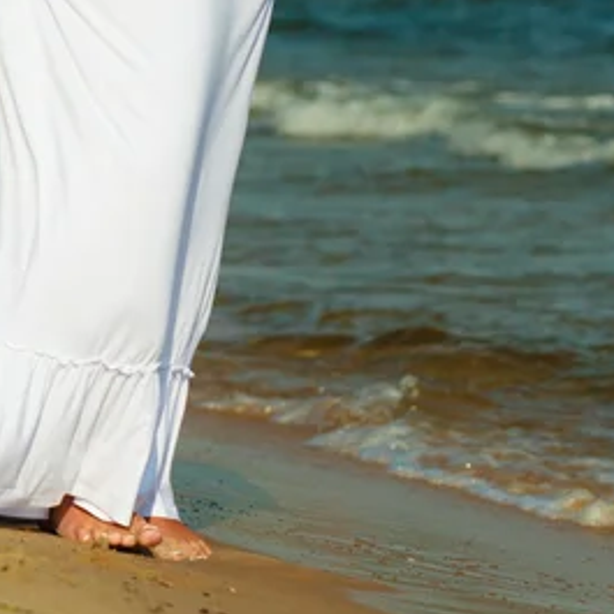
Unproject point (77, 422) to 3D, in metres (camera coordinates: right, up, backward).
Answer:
(-0.40, -0.20, -4.06)

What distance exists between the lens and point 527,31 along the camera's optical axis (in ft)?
101

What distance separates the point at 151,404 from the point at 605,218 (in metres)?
7.00

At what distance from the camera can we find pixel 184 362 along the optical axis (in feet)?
13.7

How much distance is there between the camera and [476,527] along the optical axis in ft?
17.7

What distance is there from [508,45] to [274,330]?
808 inches

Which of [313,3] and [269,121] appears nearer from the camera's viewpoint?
[269,121]

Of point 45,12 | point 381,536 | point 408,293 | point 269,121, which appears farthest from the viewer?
point 269,121

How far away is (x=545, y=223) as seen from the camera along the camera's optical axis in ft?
34.5

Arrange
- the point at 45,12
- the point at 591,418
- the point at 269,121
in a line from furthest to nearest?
the point at 269,121
the point at 591,418
the point at 45,12

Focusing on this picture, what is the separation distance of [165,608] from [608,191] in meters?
8.48

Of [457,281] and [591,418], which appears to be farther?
[457,281]

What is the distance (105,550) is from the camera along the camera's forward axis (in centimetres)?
410

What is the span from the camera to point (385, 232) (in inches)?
397

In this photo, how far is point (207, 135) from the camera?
4056 millimetres

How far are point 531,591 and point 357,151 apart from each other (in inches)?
373

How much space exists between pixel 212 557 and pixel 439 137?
10.8 metres

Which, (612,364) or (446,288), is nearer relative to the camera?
(612,364)

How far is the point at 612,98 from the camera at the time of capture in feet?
62.2

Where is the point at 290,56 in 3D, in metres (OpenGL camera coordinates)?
(-0.18, 2.82, -26.00)

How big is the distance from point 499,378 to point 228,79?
313cm

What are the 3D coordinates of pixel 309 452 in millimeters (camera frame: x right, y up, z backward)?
(5, -389, -6221)

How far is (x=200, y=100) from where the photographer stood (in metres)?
3.95
